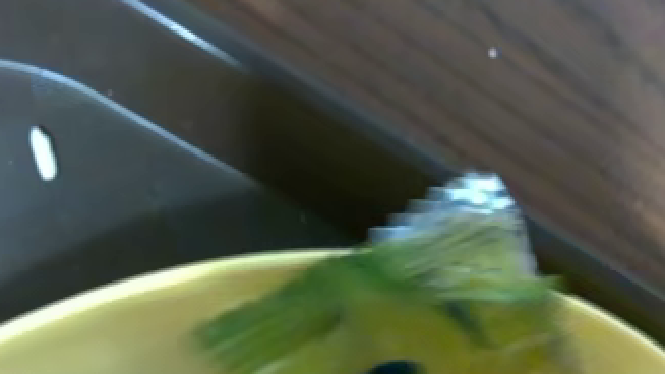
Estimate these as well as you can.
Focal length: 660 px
From the camera, how far is the spot at 639,163? Tell me briefly.
Somewhere near 12.5 centimetres.

Which has the larger depth value, the spot at 155,348 or the spot at 627,96? Tell me briefly.
The spot at 627,96, by depth.

Tell me the distance from the camera to the spot at 320,5. Tell me briefly.
It's 10.9 centimetres away.

Check: the spot at 224,253 nearer than 8 centimetres to camera? Return a boolean.
False

Tell me the distance from the camera to the spot at 114,39. Tell me briefly.
Roughly 9.7 centimetres from the viewpoint.

is the spot at 464,55 closer than 6 centimetres to the camera
Return a boolean.
False

